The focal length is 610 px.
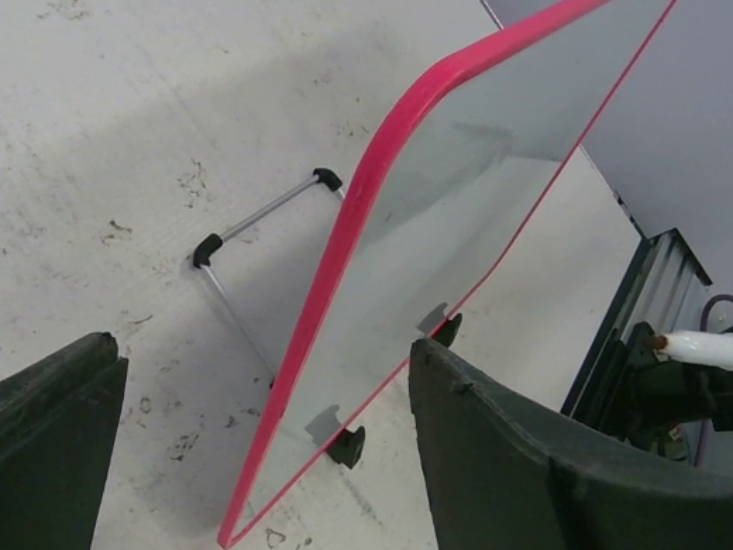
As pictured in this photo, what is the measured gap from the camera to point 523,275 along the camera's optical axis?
0.624 m

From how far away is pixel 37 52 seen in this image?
35.8 centimetres

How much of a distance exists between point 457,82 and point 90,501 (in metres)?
0.124

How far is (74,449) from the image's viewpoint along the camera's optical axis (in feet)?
0.365

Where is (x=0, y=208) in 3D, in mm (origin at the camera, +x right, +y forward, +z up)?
(-202, 313, 37)

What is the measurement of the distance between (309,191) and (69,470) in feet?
1.234

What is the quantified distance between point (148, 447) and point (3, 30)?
0.881 feet

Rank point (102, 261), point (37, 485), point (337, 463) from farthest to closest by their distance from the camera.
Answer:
point (337, 463)
point (102, 261)
point (37, 485)

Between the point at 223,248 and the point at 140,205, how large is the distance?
6.2 cm

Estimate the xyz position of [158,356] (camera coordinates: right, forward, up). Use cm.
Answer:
(-12.3, 34.7, -4.8)

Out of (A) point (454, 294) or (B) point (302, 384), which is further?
(A) point (454, 294)

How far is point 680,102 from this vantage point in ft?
2.605

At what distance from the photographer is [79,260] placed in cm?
33.4

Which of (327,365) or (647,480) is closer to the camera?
(647,480)

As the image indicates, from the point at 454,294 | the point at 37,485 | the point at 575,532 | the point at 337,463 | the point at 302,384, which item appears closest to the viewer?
the point at 575,532

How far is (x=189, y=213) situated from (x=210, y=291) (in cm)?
5.4

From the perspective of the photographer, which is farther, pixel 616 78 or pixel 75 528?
pixel 616 78

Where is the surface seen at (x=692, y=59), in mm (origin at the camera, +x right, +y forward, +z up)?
(377, 766, 251)

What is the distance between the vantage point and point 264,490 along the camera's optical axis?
0.294m

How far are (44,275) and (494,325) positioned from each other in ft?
1.263

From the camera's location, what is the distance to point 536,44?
0.602ft

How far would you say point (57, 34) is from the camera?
37.1 cm

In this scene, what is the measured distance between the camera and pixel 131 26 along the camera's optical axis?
1.351 feet
